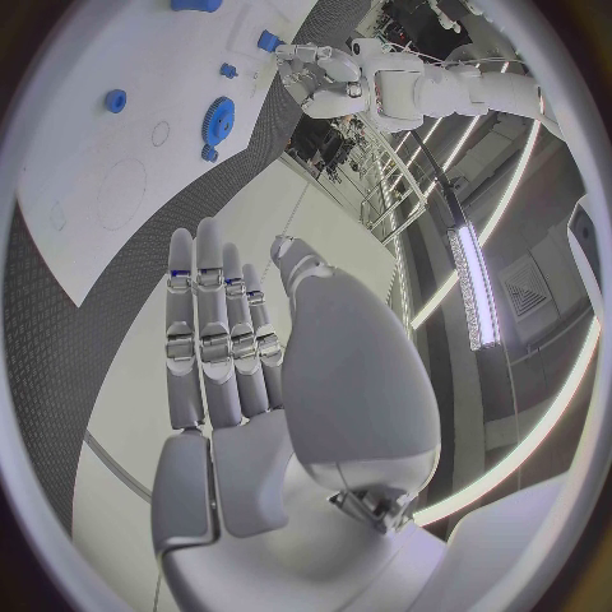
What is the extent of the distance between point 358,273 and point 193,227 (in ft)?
3.75

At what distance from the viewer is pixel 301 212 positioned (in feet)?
3.49

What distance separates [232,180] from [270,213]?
67.2cm

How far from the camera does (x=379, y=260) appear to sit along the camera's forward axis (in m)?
1.26

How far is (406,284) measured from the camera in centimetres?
220.9

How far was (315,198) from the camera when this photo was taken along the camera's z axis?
1.07m

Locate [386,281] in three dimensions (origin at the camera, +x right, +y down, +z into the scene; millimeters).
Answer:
(737, -162, 1326)

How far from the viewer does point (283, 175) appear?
975 mm

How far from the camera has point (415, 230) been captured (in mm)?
2475

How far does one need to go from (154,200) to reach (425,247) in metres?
3.05

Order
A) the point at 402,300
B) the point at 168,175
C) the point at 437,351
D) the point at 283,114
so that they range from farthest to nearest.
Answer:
1. the point at 402,300
2. the point at 437,351
3. the point at 283,114
4. the point at 168,175

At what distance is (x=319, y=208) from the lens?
1.09 meters

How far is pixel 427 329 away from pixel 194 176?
8.454ft

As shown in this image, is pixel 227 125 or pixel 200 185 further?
pixel 200 185

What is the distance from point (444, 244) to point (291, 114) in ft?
8.44

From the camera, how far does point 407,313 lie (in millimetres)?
2045

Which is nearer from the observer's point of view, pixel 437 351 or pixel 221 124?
pixel 221 124

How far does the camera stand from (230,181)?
1.134ft

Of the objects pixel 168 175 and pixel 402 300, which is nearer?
pixel 168 175

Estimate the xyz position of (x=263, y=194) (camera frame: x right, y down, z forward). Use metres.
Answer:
(-0.225, -0.548, 0.956)

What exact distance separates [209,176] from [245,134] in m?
0.10

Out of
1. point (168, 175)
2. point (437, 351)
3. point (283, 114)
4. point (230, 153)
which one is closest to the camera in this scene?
point (168, 175)

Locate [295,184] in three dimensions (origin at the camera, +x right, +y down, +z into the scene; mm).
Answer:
(-30, -632, 1008)
